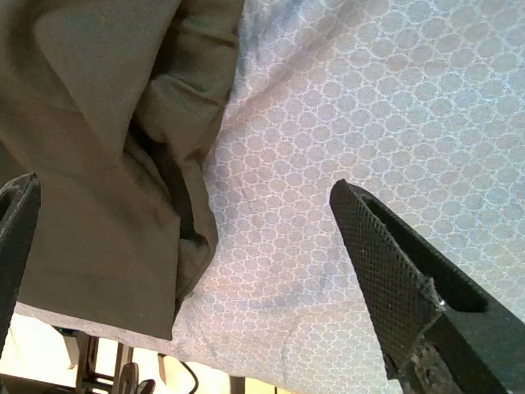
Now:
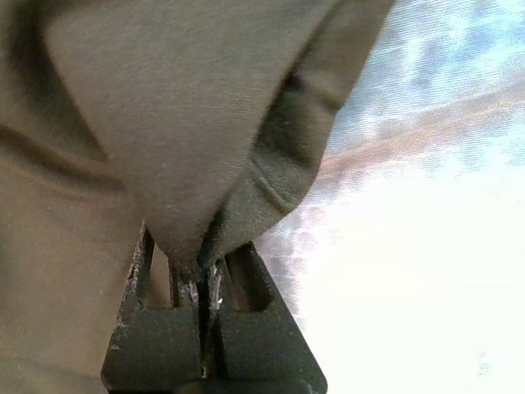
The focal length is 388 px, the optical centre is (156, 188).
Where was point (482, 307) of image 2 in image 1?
[327, 175]
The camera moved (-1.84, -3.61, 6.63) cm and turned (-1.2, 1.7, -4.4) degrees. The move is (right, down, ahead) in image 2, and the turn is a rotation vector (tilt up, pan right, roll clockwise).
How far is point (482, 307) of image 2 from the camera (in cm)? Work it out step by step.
Same point in image 1: (327, 175)
Lens distortion: small
Corrected for the turn = (327, 175) rotated by (1.2, -1.7, 4.4) degrees = (314, 180)
Parallax in x = 314 - 482 = -168 px
Pixels from centre = 314 - 156 = 158 px
Depth = (focal length * move right - pixels from centre * move ahead) / parallax = (388 * (-1.84) - 158 * 6.63) / (-168) = (-713.92 - 1047.54) / (-168) = -1761.46 / (-168) = 10.5 cm
